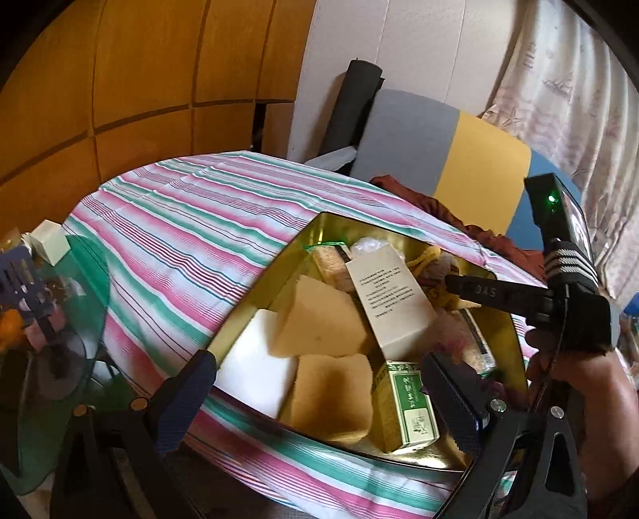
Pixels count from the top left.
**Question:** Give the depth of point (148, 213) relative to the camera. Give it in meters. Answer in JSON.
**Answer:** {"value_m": 0.353}

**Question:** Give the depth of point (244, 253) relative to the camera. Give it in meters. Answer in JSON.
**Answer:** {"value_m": 0.314}

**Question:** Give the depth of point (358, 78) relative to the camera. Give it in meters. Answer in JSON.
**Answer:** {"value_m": 0.864}

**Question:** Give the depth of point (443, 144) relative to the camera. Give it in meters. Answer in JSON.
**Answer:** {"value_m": 0.806}

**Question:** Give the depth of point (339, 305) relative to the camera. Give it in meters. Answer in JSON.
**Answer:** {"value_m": 0.188}

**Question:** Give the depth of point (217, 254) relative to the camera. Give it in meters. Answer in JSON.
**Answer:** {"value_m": 0.303}

